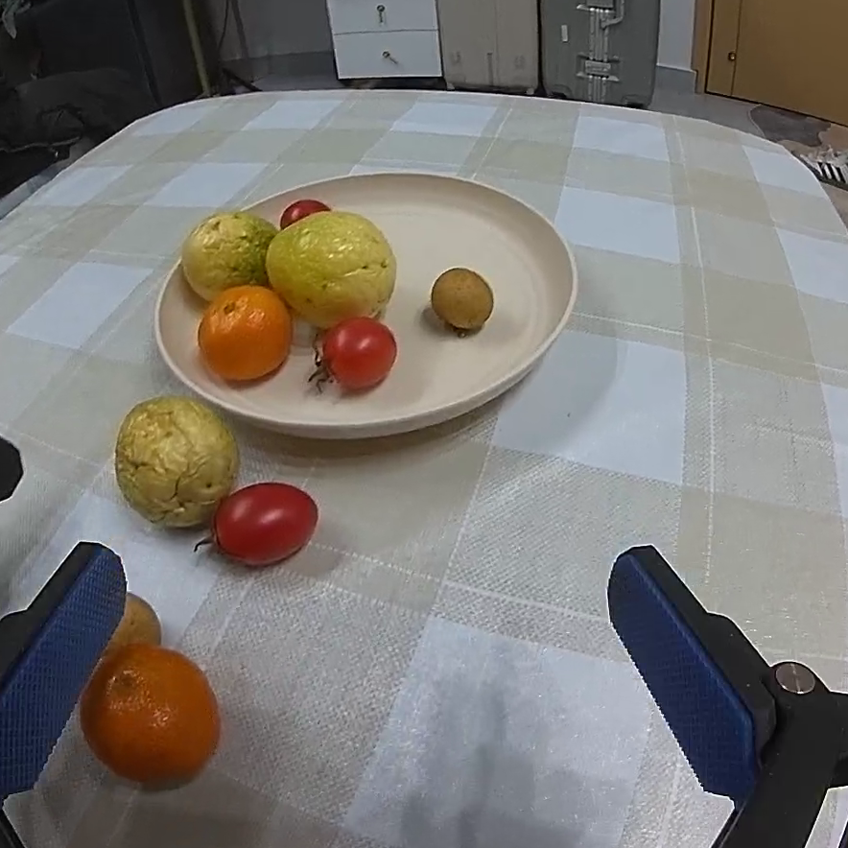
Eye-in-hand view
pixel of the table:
x=676, y=322
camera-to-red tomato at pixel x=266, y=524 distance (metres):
0.187
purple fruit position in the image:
not visible
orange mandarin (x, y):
x=151, y=716
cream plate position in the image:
x=523, y=265
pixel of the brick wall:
not found
